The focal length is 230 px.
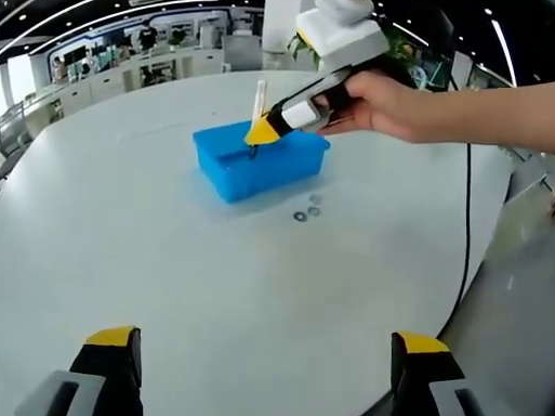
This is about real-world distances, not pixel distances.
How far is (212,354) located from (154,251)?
0.132 metres

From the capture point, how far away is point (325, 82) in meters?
0.186

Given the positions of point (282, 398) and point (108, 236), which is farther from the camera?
point (108, 236)

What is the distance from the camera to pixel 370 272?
23.4 cm

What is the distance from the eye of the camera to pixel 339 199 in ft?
1.043

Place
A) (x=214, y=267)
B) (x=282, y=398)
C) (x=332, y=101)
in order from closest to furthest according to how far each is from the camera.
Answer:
(x=282, y=398)
(x=332, y=101)
(x=214, y=267)

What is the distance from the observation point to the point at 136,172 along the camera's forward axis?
1.078 ft

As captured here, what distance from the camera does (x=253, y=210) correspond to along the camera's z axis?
0.286 m

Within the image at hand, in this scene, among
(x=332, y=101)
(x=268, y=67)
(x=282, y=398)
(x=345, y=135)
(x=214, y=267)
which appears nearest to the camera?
(x=282, y=398)

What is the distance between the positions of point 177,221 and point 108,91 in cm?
236.3

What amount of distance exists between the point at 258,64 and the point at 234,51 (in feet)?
0.932

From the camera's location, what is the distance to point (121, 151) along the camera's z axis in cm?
38.1

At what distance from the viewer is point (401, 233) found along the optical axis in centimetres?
28.2

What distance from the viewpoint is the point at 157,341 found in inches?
6.19

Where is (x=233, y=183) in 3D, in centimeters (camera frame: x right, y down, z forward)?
(-5.3, -2.9, 27.1)

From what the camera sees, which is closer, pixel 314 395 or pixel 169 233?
pixel 314 395

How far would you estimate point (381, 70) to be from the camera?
6.87 inches

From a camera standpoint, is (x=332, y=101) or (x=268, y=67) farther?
(x=268, y=67)

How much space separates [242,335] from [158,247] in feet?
0.447

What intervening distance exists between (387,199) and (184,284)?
307 millimetres

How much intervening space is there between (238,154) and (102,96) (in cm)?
230.0

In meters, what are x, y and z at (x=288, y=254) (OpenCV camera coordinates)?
(0.012, 0.049, 0.243)

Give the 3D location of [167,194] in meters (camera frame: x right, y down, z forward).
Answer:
(-0.155, -0.021, 0.296)
